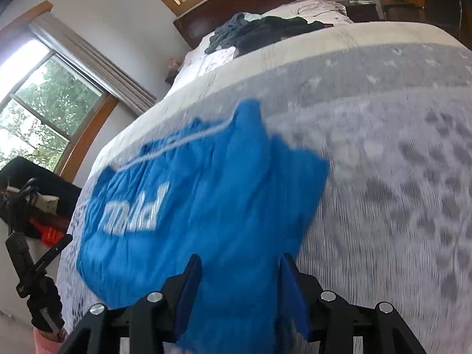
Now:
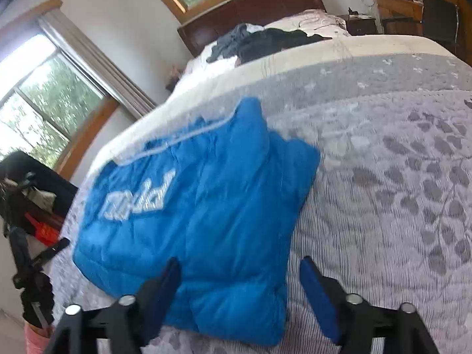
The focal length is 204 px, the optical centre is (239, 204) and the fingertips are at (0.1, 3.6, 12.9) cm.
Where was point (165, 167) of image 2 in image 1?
[159, 179]
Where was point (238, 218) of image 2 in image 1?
[234, 245]
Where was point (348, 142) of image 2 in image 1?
[360, 149]
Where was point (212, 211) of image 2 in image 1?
[204, 236]
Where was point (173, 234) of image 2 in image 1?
[164, 258]
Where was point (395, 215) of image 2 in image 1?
[410, 236]
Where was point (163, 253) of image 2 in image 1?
[154, 279]
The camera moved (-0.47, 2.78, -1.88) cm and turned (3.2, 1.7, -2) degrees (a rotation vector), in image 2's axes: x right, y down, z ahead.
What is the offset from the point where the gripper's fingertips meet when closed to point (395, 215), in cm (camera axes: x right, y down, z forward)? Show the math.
Match in image 1: (410, 236)
Lens distortion: too large to triangulate
Depth by eye ~ 13.9 cm
Right of the camera ~ 13.6 cm
Down from the camera ~ 0.9 cm
From the fingertips = (right, down, depth) - fingertips = (13.6, 0.9, 13.9) - (0.1, 3.6, 12.9) = (13.5, -2.7, 1.0) cm
Between the fingers? no
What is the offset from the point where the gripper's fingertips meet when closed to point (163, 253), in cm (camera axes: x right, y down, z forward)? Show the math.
Match in image 1: (154, 279)
Lens distortion: too large to triangulate
Depth by eye ~ 16.8 cm
Right of the camera ~ -6.8 cm
Down from the camera ~ 4.3 cm
From the fingertips = (right, down, depth) - fingertips = (-6.8, 4.3, 16.8) - (0.1, 3.6, 12.9) = (-6.9, 0.7, 3.9) cm
Between the fingers? no
